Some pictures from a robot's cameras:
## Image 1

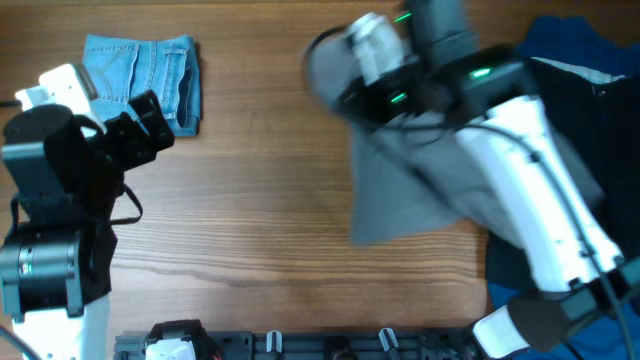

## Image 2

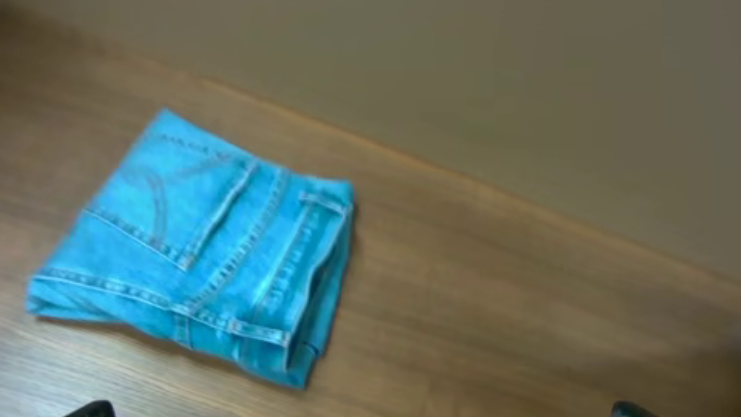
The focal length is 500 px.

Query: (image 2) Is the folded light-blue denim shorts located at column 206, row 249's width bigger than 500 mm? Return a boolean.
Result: false
